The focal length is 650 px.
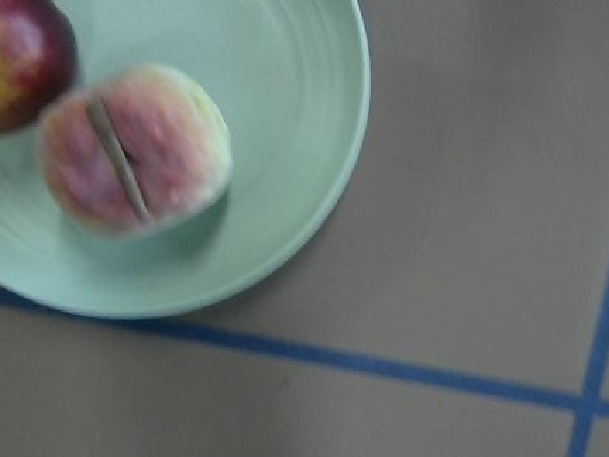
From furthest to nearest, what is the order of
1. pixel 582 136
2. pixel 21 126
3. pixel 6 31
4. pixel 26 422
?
pixel 26 422 → pixel 582 136 → pixel 21 126 → pixel 6 31

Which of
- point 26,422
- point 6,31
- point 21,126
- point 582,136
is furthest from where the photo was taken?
point 26,422

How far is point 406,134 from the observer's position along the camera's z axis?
1.098 ft

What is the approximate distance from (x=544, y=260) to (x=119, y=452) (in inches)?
9.63

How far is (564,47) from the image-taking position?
12.90 inches

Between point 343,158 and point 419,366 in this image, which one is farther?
point 419,366

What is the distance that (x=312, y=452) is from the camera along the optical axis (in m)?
0.34

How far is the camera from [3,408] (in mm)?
352

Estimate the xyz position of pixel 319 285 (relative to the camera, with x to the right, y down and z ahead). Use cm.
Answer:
(0.8, 3.0, 34.1)

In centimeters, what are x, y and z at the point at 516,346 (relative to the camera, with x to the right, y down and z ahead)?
(11.2, 6.2, 33.6)

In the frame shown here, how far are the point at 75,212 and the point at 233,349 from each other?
0.363ft

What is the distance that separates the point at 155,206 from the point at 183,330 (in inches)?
3.63

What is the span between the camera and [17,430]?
1.156 feet

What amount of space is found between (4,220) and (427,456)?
0.25 m

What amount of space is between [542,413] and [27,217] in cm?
28.3

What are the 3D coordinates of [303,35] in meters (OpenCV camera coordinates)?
(0.000, -0.095, 0.321)

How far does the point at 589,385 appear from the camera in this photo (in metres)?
0.34

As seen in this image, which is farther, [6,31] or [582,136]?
[582,136]

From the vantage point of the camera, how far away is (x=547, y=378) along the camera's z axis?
336 mm

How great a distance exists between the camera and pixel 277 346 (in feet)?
1.13

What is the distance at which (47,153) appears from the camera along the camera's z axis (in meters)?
0.28

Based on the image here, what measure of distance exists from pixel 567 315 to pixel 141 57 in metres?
0.26
